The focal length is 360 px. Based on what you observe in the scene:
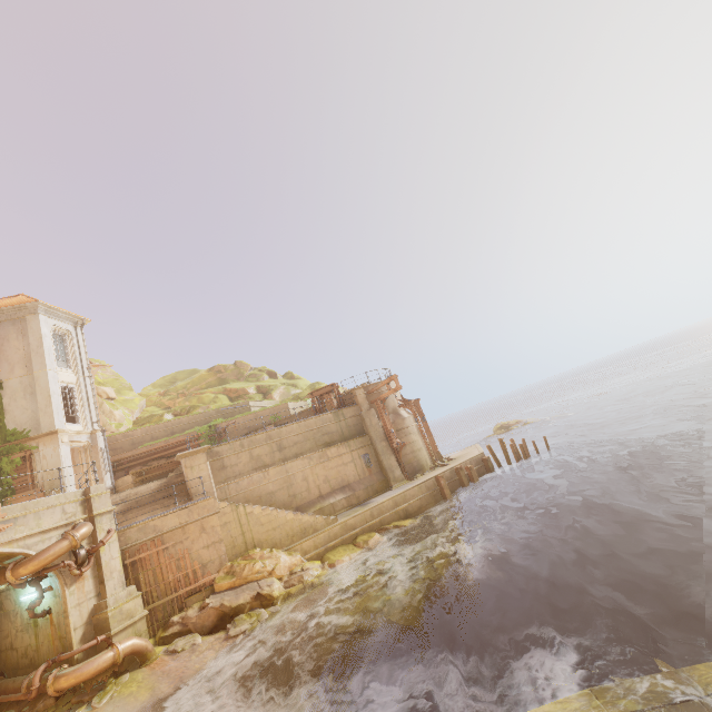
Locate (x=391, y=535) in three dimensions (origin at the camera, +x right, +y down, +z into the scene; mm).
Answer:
(1852, 9494, 18812)

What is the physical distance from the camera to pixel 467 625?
31.8 ft

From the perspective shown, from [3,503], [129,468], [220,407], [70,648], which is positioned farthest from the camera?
[220,407]

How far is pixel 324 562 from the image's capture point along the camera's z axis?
54.7 feet

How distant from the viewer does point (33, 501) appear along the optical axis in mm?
12227

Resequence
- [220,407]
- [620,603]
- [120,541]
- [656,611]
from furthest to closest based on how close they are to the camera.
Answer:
[220,407] > [120,541] > [620,603] > [656,611]

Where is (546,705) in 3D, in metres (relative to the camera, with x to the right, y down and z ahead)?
(2.94, 5.39, 5.48)

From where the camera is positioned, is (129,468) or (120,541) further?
(129,468)

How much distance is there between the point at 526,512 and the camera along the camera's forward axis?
17.2 metres

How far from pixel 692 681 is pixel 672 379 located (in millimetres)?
51891

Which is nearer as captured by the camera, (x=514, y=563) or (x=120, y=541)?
(x=514, y=563)

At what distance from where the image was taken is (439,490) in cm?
2145

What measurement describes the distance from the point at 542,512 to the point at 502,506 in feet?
10.5

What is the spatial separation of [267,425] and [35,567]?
637 inches

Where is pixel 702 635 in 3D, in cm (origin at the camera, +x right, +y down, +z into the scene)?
(677, 546, 695)

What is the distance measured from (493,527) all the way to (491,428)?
56906mm

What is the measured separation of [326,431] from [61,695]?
1504 centimetres

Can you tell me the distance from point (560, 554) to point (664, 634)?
489 centimetres

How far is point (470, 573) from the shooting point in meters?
12.3

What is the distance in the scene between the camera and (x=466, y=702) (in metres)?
7.26

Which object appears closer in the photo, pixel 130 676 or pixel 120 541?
pixel 130 676

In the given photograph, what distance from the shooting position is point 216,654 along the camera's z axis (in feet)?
39.5

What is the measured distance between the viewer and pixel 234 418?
2758 centimetres
